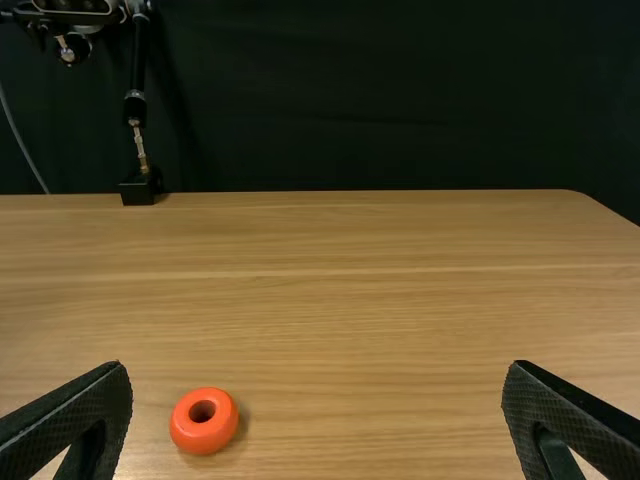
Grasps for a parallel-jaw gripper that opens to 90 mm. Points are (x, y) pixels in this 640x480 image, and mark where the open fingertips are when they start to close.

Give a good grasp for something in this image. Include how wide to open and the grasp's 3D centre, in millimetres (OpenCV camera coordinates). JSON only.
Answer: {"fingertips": [[155, 446], [254, 411]], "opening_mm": 65, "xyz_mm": [-71, 124, 256]}

